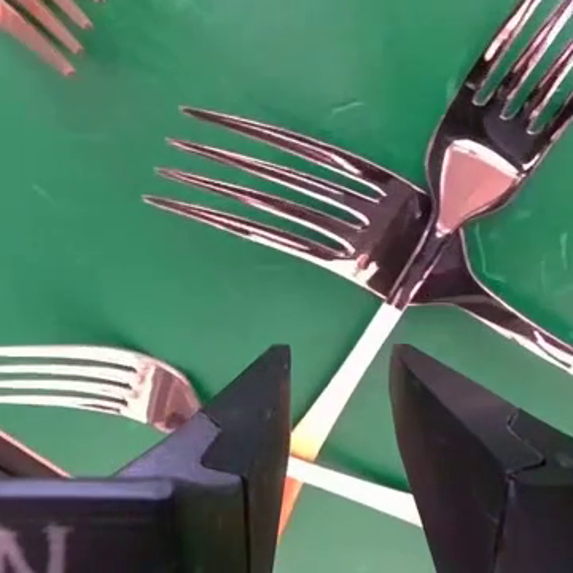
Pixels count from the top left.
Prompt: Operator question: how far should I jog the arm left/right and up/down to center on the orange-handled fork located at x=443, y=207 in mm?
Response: Right: 18 mm and up: 33 mm.

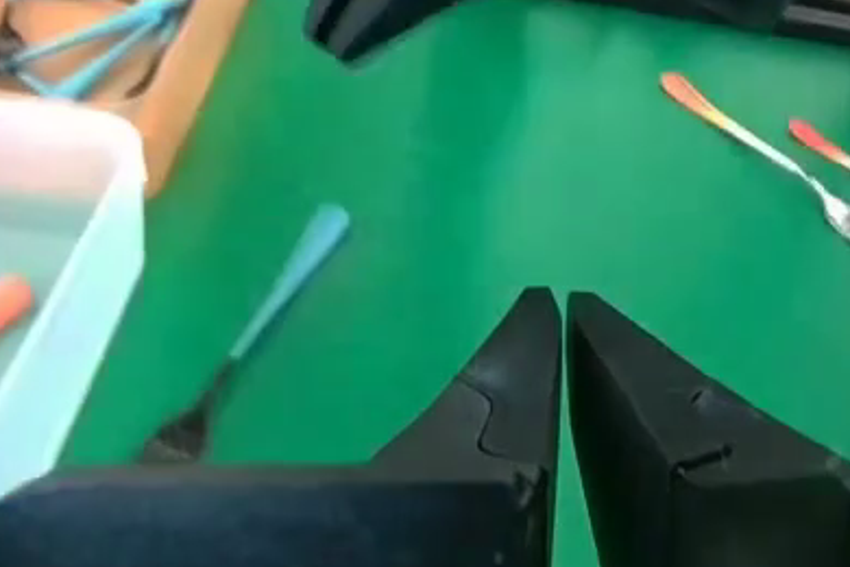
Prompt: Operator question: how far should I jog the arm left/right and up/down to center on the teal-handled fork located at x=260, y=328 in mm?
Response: Left: 113 mm and down: 101 mm.

